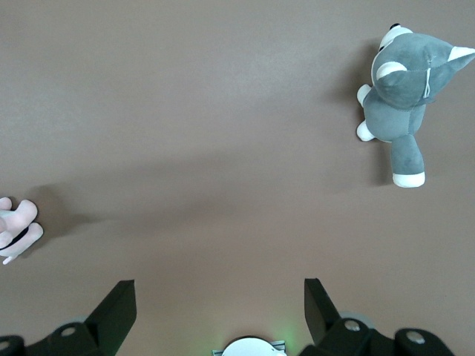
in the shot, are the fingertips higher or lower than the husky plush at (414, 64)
Lower.

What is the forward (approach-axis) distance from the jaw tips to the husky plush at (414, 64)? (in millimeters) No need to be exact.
277 mm.

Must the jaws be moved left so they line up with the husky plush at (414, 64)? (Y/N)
N.

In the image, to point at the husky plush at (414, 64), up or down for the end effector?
Up.

